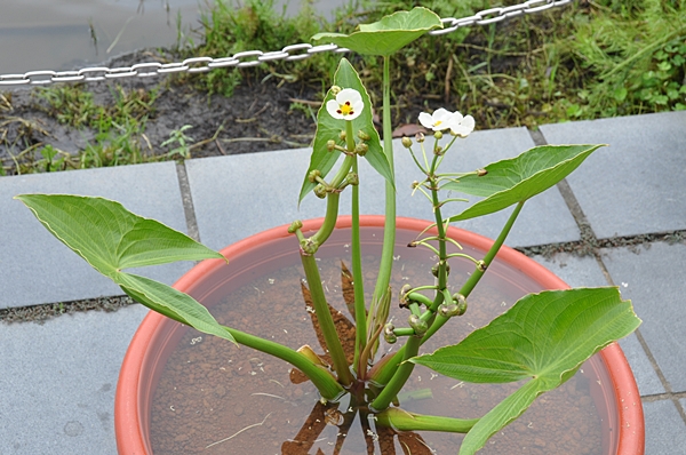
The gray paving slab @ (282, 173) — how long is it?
44.2 centimetres.

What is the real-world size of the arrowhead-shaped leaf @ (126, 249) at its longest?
18.7 centimetres.

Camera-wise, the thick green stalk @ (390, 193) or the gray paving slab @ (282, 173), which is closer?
The thick green stalk.

